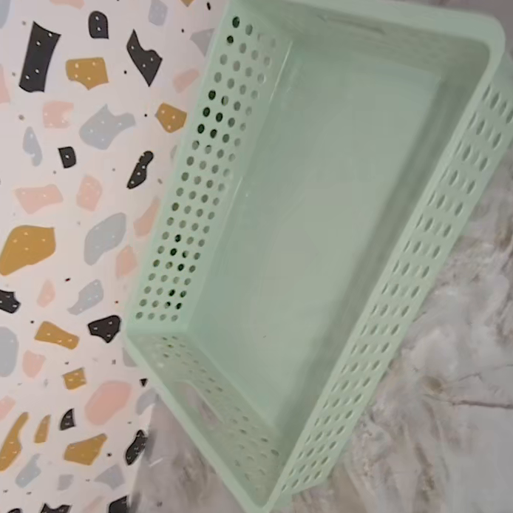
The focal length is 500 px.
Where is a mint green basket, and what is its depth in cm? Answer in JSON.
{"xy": [359, 111], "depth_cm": 40.5}
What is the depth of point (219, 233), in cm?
52.3
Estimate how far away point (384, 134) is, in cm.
38.8
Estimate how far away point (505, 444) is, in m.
0.32
